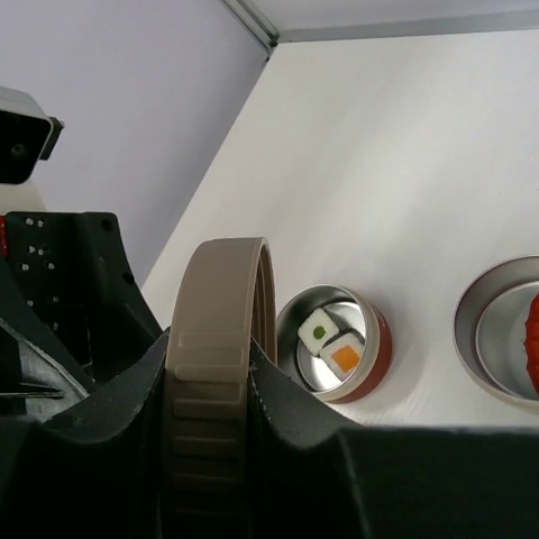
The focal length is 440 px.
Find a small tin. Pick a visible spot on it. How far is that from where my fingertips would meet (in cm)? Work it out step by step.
Where the fingertips would meet: at (205, 333), depth ≈ 14.9 cm
Small tin: at (353, 313), depth ≈ 44.2 cm
Ahead = object depth − fingertip depth = 44.2 − 14.9 = 29.3 cm
Right of the fingertips ≈ 14.1 cm
Down from the fingertips ≈ 2.1 cm
Straight-line distance = √(ahead² + right² + down²) = √(29.3² + 14.1² + 2.1²) = 32.6 cm
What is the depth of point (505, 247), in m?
0.39
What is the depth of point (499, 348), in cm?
35.9
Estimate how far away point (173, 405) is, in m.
0.10
